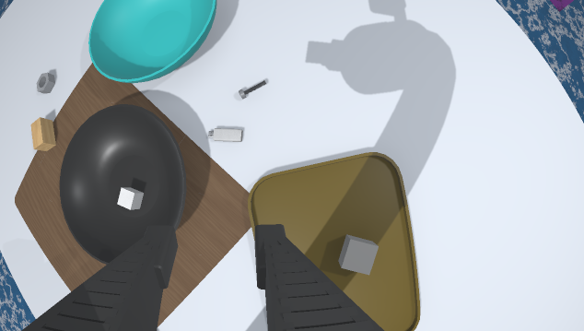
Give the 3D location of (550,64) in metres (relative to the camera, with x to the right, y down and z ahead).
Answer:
(1.385, -0.542, 1.070)

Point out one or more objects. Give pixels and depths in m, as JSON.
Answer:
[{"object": "tray", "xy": [355, 210], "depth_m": 0.316}, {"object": "cube", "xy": [357, 254], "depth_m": 0.282}, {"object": "plug", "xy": [226, 135], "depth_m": 0.327}, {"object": "bolt", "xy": [250, 89], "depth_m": 0.329}, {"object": "bowl", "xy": [114, 164], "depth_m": 0.336}]

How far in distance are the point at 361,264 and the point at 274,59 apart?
25.2 cm

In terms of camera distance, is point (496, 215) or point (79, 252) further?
point (79, 252)

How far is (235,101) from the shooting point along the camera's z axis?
0.34m

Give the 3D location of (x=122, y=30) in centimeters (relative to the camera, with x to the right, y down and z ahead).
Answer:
(-23.6, -19.9, 34.1)

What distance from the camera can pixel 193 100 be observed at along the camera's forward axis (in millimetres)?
340

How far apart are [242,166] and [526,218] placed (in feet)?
1.25

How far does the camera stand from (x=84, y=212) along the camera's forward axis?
0.31m

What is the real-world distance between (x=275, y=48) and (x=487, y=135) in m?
0.29

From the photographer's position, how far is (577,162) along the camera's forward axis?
30.4 cm

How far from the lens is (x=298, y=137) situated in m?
0.33

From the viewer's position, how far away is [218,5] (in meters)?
0.35

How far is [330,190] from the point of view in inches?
12.58

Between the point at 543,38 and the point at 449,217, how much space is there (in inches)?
63.49

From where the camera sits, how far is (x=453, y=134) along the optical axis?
320 mm
